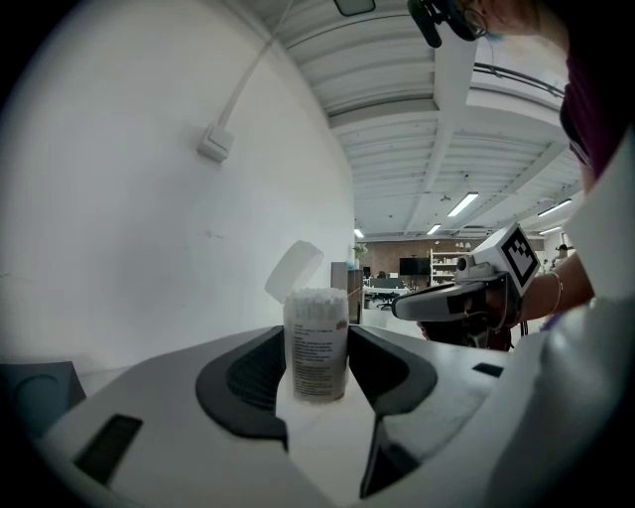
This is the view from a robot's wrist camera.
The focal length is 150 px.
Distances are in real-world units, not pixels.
A straight line from pixel 271,196 to pixel 404,131 would be 188.9 centimetres long.
Measured point to point, pixel 334,154 and the cotton swab container at 315,348 are 171.0 centimetres apart.
The z-distance from the camera to pixel 334,154 is 138.5 centimetres.
Looking through the camera, the cotton swab container at 315,348 is about 9.3 centimetres away.
Pixel 404,131 is at a depth of 133.6 centimetres.
In camera coordinates, pixel 266,261 has a depth of 55.9 centimetres.
Of pixel 399,211 and pixel 271,196, the one nearer the lens is pixel 271,196.
